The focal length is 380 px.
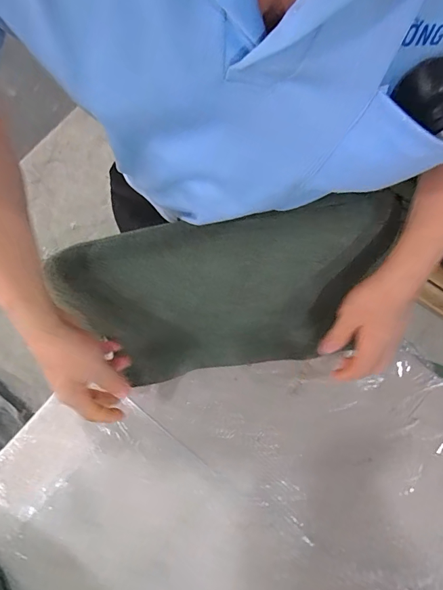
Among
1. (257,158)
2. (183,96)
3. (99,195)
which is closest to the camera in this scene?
(183,96)

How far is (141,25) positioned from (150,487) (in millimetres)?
536

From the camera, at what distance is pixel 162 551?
513mm

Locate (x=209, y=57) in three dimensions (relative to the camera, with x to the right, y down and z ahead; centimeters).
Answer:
(-0.7, -13.3, 21.4)

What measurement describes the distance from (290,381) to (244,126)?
40.3 cm

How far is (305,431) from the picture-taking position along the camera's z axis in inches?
21.63

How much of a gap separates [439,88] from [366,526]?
52.8 centimetres

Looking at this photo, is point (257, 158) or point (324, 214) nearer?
point (257, 158)

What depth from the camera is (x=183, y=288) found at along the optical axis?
46.3 cm

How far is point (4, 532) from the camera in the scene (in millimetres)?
523

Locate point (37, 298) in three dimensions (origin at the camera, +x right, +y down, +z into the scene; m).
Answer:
(-0.185, 0.004, 0.385)

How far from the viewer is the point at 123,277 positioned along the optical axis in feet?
1.437

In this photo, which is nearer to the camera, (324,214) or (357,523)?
(324,214)

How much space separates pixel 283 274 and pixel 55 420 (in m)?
0.399

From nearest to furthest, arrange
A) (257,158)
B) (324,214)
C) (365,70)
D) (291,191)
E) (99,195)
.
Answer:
1. (365,70)
2. (257,158)
3. (291,191)
4. (324,214)
5. (99,195)

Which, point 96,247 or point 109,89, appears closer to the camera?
point 109,89

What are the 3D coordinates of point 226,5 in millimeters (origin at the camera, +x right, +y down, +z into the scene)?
(2, -141, 185)

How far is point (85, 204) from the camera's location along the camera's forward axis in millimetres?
1518

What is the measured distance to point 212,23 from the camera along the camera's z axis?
7.85 inches

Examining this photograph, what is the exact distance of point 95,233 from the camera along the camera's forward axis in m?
1.492

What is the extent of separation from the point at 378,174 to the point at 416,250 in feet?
0.601

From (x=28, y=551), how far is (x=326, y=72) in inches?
25.46

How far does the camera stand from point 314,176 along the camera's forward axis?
28.5 centimetres
